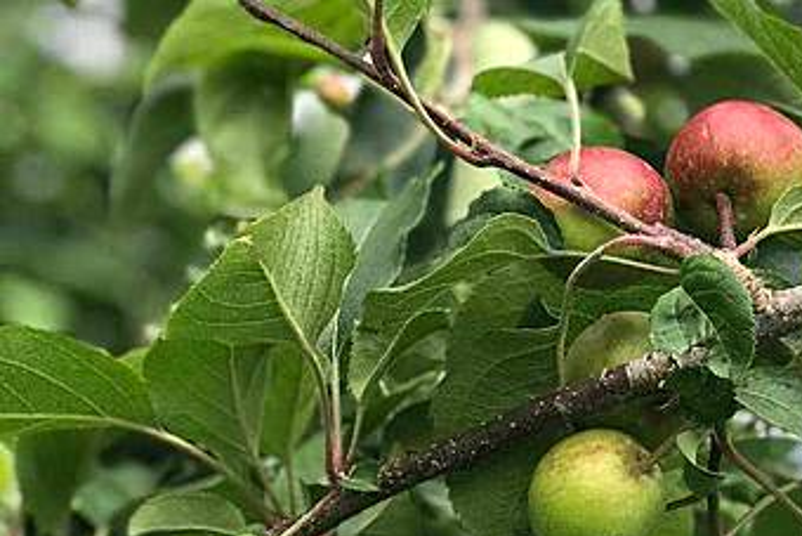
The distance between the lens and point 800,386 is 65 centimetres.
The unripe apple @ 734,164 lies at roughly 69 centimetres from the camera.
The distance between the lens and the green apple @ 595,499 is 66 centimetres.
